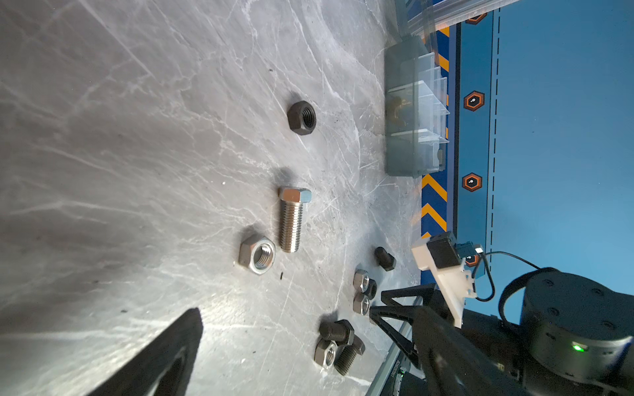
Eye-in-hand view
How far away does the silver bolt at (291, 219) sit from the point where this was shot, in cm? Roughly is fine. 18
what sideways move puts the gripper in line with the large silver nut at (257, 255), in cm? Roughly is fine. 4 to the left
What horizontal-and-vertical displacement aligns the gripper with the aluminium rail at (379, 383), in cm? Roughly is fine. 13 to the right, 37 down
gripper has to go left to reach the silver bolt at (291, 219)? Reply YES or NO. YES
Which direction along each gripper axis, and how far, to get the fingertips on the black nut at (301, 116), in cm? Roughly is fine. 0 to the left, 6 up, 13 forward
How far should I advance the hand so its fingertips are level with the aluminium rail at (379, 383), in cm? Roughly is fine. 15
